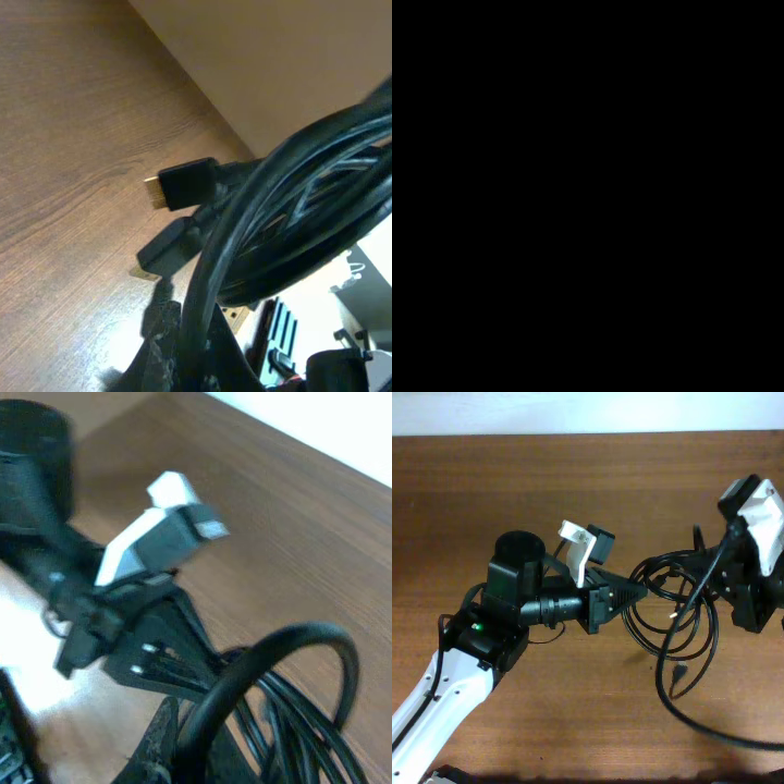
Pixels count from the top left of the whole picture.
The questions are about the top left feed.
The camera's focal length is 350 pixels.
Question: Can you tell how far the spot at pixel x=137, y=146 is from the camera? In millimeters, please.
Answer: Its depth is about 572 mm.

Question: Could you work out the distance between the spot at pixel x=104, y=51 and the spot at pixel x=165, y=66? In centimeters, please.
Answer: Just about 17.7 cm.

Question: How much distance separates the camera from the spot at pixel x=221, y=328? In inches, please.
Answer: The camera is 3.0 in from the spot at pixel x=221, y=328.

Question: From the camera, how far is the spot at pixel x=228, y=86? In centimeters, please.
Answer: Close to 84.2 cm.

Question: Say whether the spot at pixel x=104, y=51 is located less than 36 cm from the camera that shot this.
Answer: No.

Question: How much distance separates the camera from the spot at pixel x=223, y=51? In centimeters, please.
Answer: Looks like 81.1 cm.

